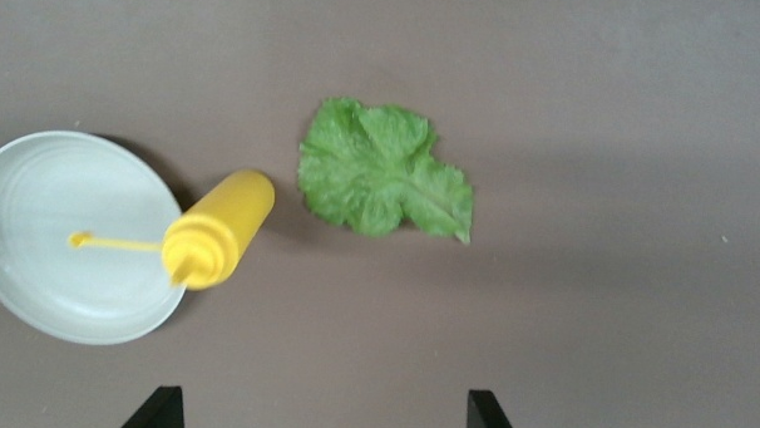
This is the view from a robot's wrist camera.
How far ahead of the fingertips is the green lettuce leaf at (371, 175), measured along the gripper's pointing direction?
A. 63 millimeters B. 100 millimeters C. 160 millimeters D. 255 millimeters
D. 255 millimeters

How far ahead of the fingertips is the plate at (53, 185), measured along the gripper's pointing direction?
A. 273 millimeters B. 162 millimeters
A. 273 millimeters

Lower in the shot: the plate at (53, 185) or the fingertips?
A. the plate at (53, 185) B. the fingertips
B. the fingertips

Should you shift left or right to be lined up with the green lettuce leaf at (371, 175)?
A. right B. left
A. right

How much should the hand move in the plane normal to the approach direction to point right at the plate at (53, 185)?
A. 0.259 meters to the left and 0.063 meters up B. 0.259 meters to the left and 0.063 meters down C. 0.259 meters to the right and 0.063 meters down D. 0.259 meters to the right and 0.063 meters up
A. 0.259 meters to the left and 0.063 meters up

